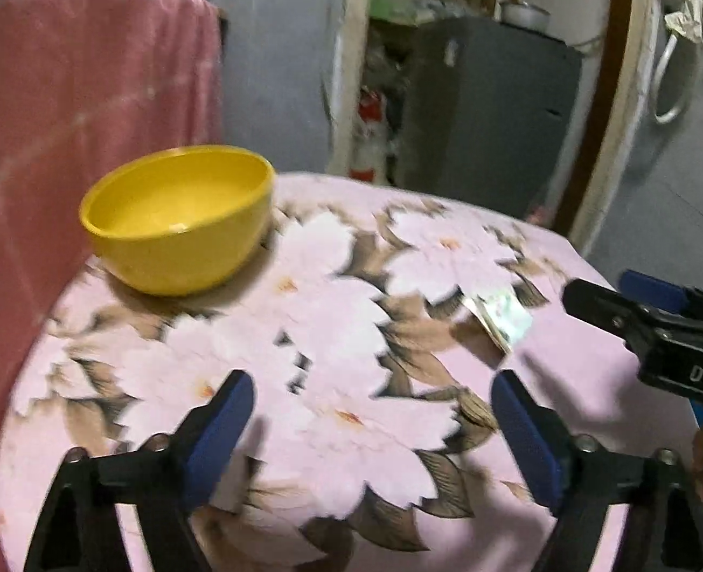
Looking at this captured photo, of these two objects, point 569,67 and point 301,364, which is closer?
point 301,364

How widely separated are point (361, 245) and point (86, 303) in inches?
7.77

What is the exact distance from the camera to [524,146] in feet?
3.139

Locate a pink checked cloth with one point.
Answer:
[44, 100]

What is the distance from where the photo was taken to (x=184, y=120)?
1.092 ft

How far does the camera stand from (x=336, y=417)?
0.149 m

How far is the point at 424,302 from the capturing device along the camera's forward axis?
204 mm

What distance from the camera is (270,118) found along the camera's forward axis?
0.547m

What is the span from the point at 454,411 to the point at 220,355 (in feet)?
0.414

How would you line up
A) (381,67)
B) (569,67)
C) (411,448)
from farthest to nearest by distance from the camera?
(381,67)
(569,67)
(411,448)

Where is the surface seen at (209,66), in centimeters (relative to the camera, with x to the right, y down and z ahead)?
(-20.1, -30.1, 35.2)

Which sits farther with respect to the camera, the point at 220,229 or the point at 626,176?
the point at 626,176

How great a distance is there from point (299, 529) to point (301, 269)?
6.24 inches

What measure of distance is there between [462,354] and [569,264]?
152 millimetres

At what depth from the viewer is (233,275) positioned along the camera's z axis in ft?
0.716

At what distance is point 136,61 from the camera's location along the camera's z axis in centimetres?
19.9

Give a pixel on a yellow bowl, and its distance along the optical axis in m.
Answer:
[179,233], 0.147 m

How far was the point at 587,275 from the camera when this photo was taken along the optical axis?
23.7cm

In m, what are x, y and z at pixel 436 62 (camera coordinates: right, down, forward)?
(0.284, -0.772, 0.928)
